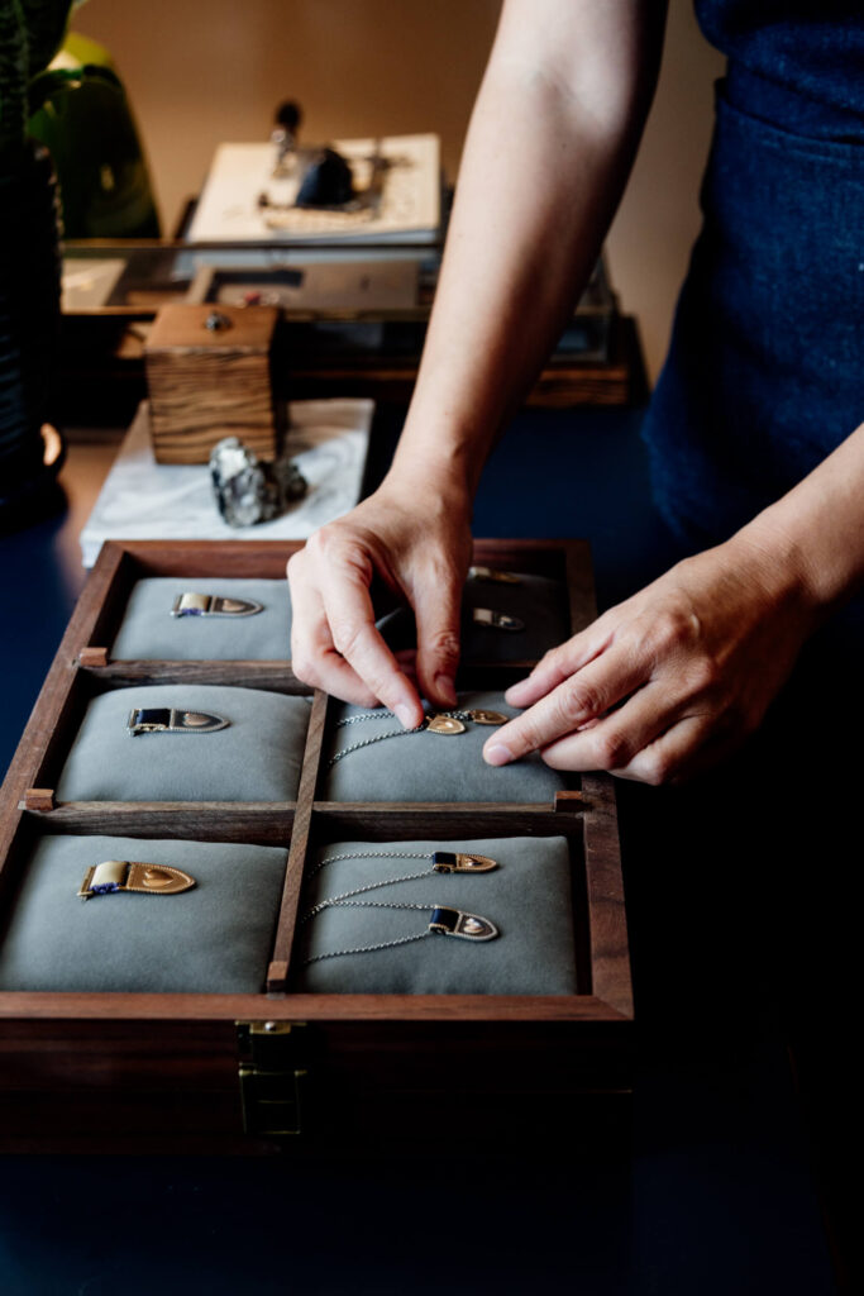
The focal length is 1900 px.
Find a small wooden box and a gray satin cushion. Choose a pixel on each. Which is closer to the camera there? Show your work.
Small wooden box: at (211, 381), depth ≈ 128.2 cm
Gray satin cushion: at (444, 957), depth ≈ 86.5 cm
Depths: 86.5 < 128.2
Closer: gray satin cushion
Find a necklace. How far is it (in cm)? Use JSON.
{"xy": [439, 913], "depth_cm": 87.8}
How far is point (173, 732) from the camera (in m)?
0.987
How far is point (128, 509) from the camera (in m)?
1.282
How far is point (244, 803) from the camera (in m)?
0.943
